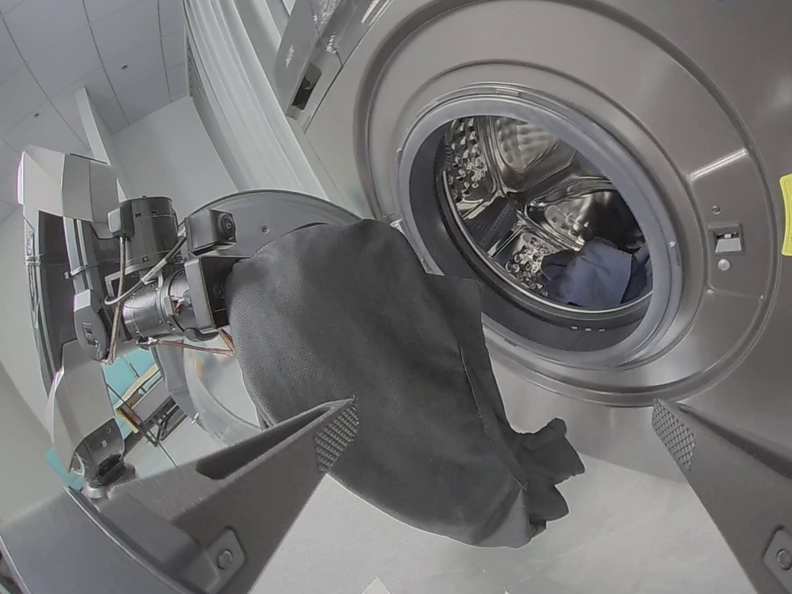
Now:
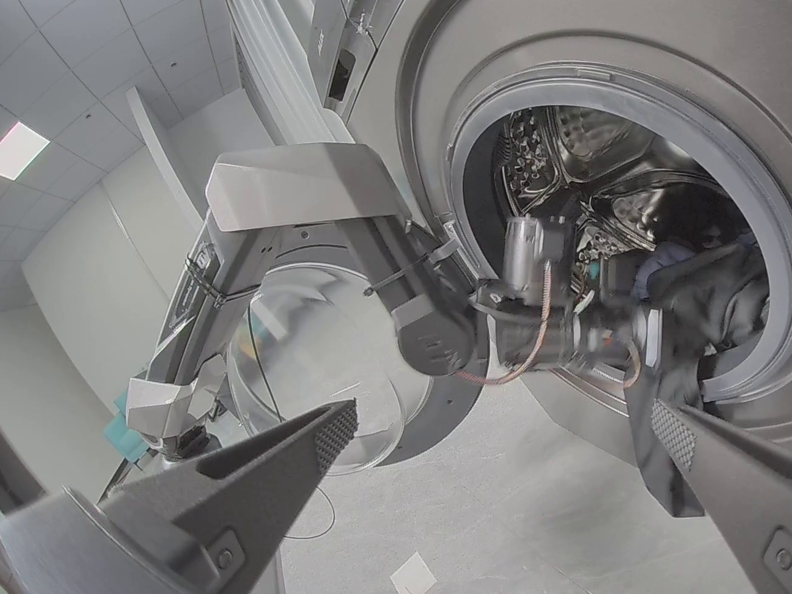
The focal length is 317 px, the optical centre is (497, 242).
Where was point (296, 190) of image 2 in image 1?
moved
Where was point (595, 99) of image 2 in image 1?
[509, 110]
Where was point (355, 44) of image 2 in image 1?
[322, 61]
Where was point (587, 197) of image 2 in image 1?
[522, 206]
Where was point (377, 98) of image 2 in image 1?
[339, 109]
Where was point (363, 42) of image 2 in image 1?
[331, 59]
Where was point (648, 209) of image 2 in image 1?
[579, 216]
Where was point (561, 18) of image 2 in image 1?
[486, 51]
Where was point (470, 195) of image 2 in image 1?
[415, 197]
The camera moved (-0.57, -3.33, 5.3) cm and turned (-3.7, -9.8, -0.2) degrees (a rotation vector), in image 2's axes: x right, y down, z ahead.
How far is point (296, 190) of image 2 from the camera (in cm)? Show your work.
Match in image 1: it moved, so can't triangulate
Depth ~ 20.3 cm
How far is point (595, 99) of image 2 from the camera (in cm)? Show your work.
Match in image 1: (509, 110)
Lens distortion: too large to triangulate
Depth ~ 15.5 cm
